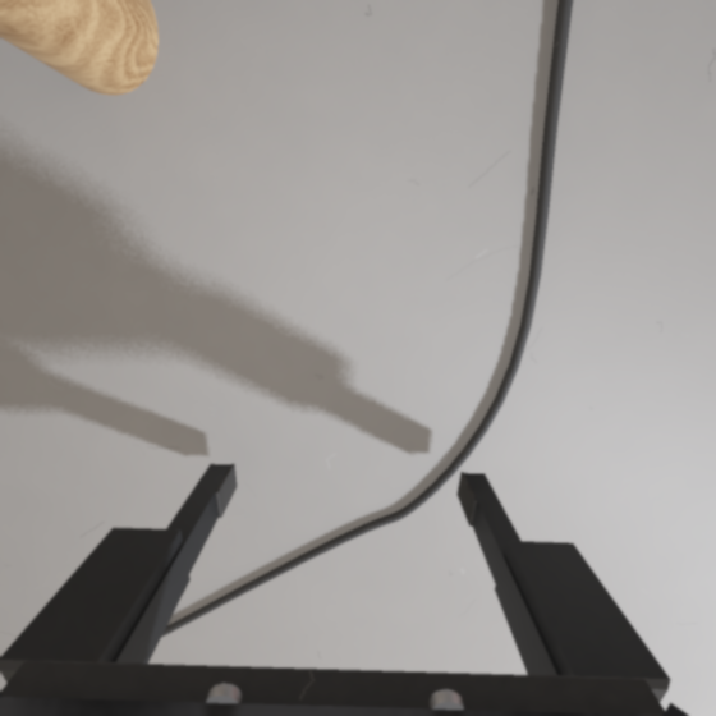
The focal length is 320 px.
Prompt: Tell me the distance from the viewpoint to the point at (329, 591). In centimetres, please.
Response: ~14.9 cm

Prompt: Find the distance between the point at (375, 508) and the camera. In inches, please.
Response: ~5.2 in

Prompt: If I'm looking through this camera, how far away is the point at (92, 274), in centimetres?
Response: ~9.8 cm

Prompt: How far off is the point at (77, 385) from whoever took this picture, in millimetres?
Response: ~110 mm

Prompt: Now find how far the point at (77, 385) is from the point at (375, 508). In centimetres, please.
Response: ~12.0 cm

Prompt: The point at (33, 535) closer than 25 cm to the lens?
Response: Yes

